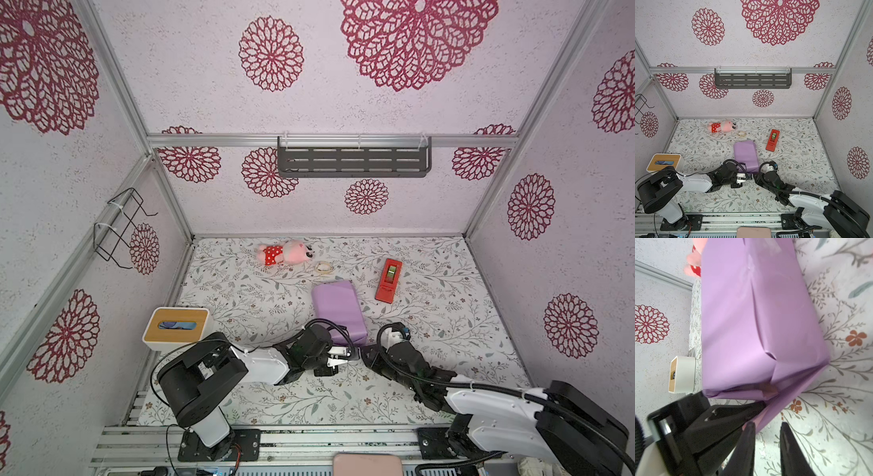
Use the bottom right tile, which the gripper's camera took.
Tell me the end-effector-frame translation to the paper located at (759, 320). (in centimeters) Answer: 0.4 to the left, 6.5 up, 3.2 forward
